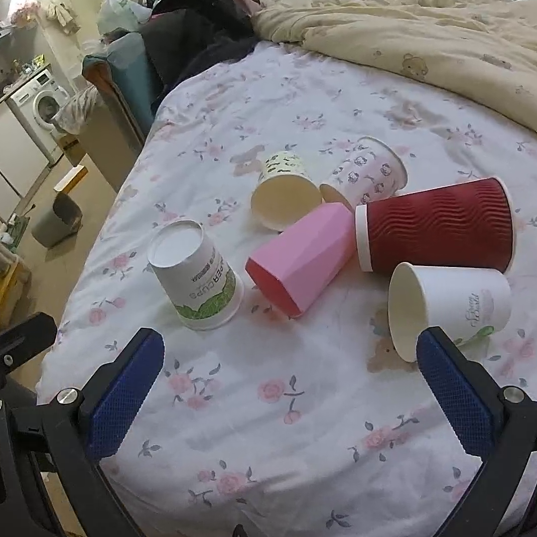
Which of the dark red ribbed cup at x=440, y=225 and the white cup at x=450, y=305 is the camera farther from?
The dark red ribbed cup

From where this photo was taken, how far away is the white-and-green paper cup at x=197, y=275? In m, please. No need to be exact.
0.23 m

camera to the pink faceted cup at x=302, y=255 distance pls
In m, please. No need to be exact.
0.24 m

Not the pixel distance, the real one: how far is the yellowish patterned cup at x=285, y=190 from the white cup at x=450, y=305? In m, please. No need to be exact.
0.19 m

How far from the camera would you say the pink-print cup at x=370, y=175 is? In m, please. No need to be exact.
0.28 m

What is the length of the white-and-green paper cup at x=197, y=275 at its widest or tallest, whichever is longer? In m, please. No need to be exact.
0.10 m

